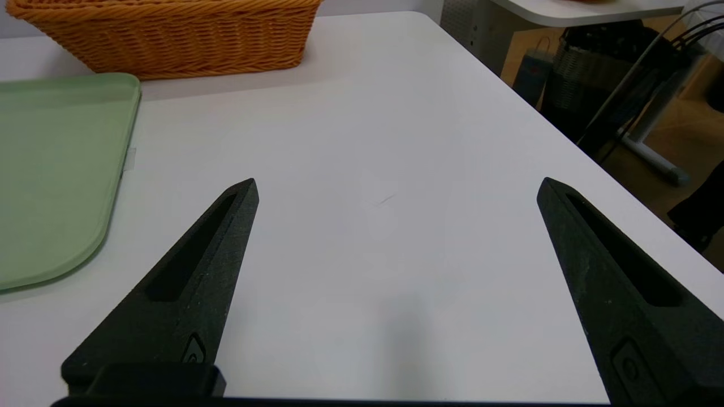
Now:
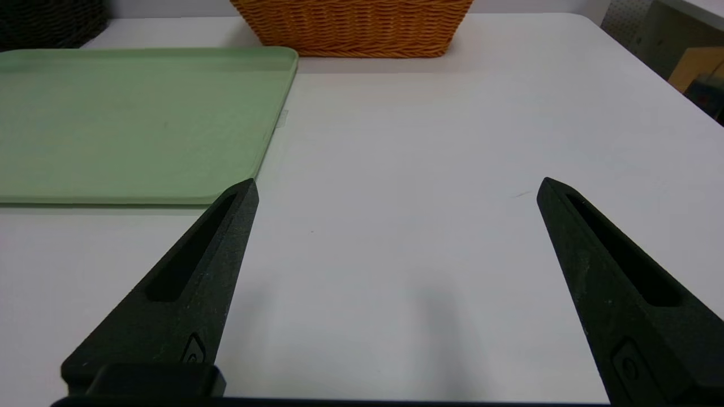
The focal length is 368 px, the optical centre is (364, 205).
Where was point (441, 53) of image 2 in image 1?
[296, 63]
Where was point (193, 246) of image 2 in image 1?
on the gripper
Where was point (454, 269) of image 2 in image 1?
[331, 291]
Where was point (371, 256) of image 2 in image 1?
[248, 298]
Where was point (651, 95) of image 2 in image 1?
[483, 86]
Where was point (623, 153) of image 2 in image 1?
[467, 145]
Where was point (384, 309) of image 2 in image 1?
[268, 351]
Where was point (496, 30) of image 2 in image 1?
[348, 33]
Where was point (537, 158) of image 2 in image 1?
[396, 162]
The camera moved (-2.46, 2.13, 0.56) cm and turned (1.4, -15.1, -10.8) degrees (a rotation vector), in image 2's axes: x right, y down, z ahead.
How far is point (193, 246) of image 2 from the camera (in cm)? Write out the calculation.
Match in image 1: it moves with the camera, so can't triangulate
Estimated depth ~ 8.7 cm
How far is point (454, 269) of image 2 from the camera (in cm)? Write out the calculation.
Match in image 1: (331, 291)
Lens distortion: small
Corrected for the turn = (331, 291) rotated by (-1.4, 15.1, 10.8) degrees = (411, 302)
Parallax in x = 411 - 454 = -43 px
Pixels from centre = 411 - 364 = 47 px
Depth = (focal length * move right - pixels from centre * move ahead) / parallax = (368 * (-2.46) - 47 * 0.56) / (-43) = (-905.28 - 26.32) / (-43) = -931.6 / (-43) = 21.7 cm
